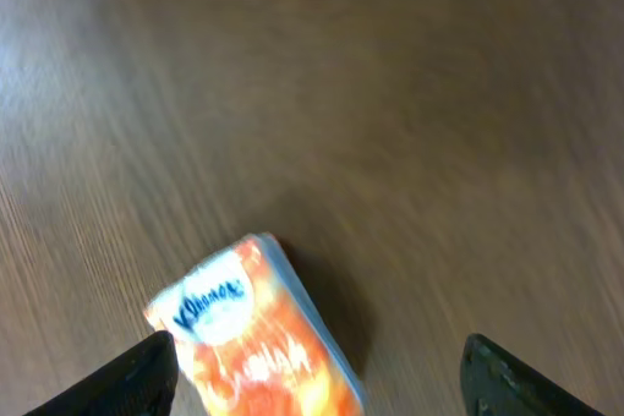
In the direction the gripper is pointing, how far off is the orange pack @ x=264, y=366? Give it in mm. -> approximately 30 mm
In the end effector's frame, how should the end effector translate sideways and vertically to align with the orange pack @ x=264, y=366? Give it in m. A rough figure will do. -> left 0.02 m and down 0.04 m
